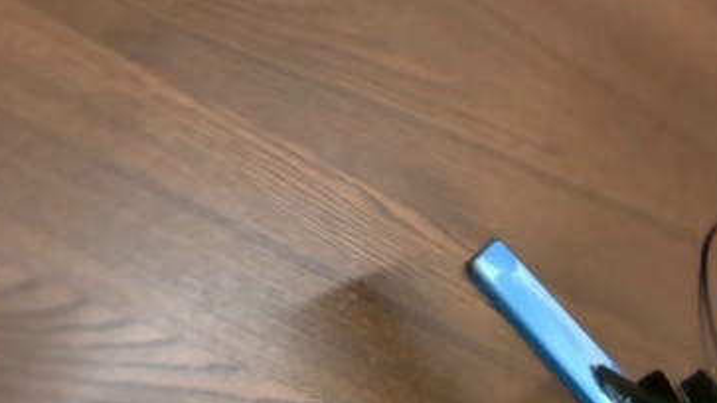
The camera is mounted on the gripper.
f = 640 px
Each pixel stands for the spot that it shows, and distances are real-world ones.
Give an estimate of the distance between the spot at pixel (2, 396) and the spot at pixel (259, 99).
~10.4 inches.
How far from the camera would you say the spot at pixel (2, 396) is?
~14.2 inches.
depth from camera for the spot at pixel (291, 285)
~17.8 inches.
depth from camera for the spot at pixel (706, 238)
~25.3 inches.
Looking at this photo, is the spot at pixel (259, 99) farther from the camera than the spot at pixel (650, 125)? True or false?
False.
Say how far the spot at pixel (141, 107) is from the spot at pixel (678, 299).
~19.7 inches.
